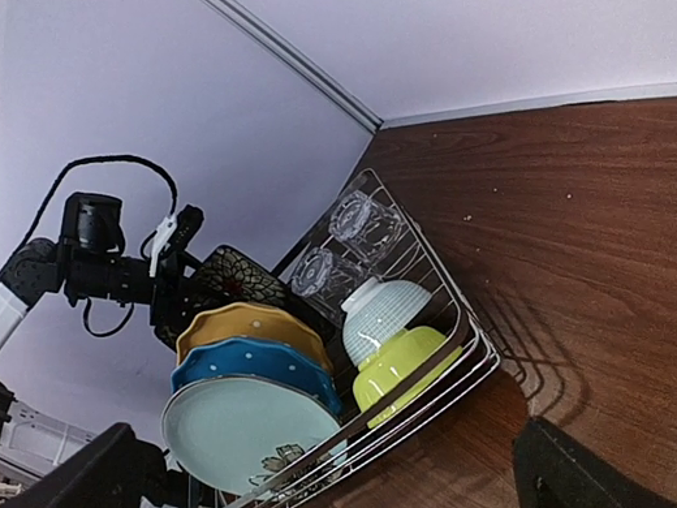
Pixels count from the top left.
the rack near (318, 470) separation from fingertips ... 35.3 cm
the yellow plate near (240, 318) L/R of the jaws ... left
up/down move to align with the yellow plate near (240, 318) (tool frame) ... down: 21.3 cm
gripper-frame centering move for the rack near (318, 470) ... left: 0.6 cm / down: 29.7 cm
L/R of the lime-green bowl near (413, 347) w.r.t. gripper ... right
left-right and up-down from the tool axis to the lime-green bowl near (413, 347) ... right: 7.3 cm / down: 15.3 cm
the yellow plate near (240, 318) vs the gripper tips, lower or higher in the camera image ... higher
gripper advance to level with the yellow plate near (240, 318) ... 33.8 cm
